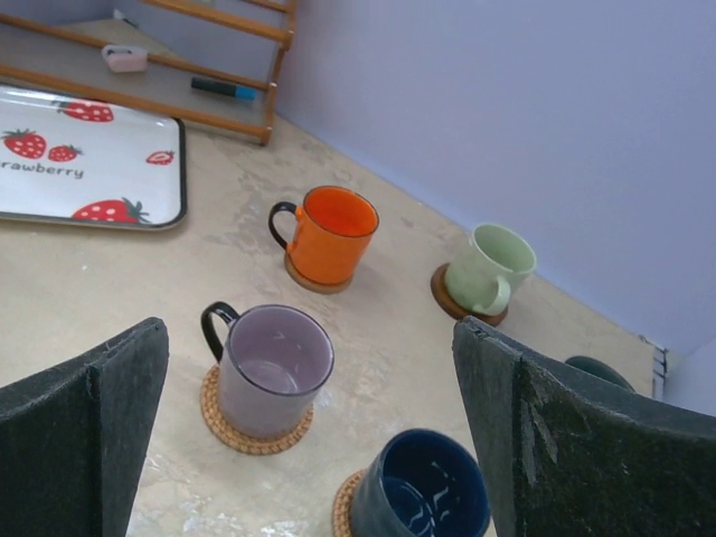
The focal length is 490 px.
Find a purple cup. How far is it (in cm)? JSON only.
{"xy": [275, 352], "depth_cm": 45.3}
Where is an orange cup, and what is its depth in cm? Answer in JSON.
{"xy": [347, 215], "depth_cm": 57.9}
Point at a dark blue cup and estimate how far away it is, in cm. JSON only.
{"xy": [420, 497], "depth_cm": 41.9}
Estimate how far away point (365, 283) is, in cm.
61.8
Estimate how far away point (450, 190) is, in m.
0.782
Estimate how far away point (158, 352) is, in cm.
13.8
